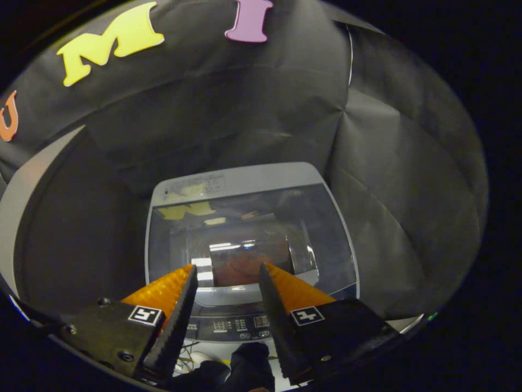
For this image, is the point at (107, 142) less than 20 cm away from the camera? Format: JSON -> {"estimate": false}
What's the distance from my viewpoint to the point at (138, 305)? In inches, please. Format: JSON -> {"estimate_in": 2.3}
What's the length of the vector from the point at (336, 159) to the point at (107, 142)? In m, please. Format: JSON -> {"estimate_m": 0.924}
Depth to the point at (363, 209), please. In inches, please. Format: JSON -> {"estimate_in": 22.7}
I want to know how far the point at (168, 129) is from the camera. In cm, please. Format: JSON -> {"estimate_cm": 54.3}
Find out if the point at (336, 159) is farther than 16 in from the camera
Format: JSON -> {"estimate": true}
